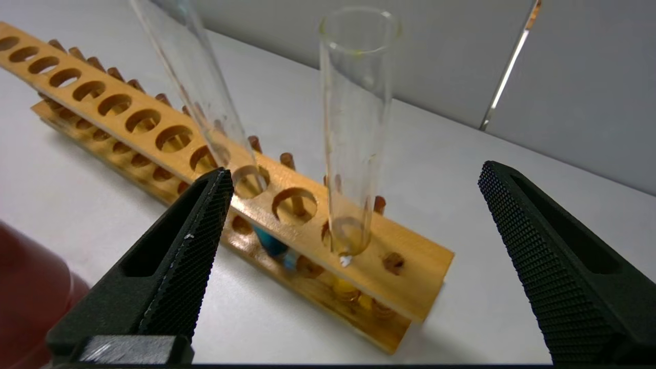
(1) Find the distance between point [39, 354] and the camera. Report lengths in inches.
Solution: 7.7 inches
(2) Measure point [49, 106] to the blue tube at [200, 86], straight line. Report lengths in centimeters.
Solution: 31.8 centimeters
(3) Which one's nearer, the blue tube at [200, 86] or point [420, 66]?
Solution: the blue tube at [200, 86]
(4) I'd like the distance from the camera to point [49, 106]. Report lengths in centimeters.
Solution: 33.2 centimeters
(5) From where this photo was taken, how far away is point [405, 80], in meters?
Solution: 0.326 meters
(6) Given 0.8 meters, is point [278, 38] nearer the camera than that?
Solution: yes
